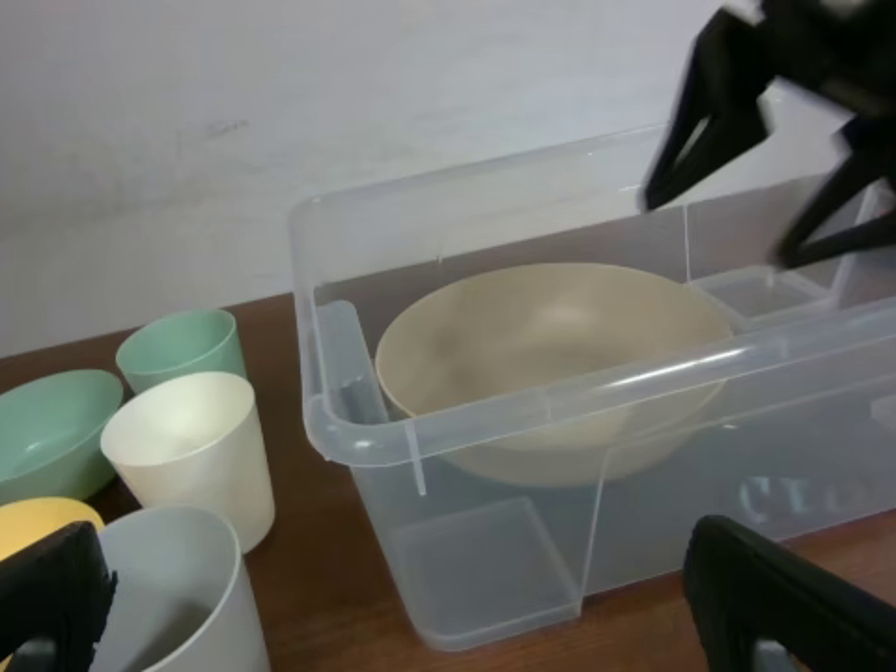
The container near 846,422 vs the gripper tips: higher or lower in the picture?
Higher
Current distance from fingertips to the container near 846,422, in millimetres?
Roughly 220 millimetres
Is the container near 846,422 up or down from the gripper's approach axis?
Down
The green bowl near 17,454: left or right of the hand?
Left
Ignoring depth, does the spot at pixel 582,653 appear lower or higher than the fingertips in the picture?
Lower
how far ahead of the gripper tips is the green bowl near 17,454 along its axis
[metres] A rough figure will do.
Roughly 0.28 metres
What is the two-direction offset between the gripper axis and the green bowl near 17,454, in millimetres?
Left 279 millimetres, down 195 millimetres
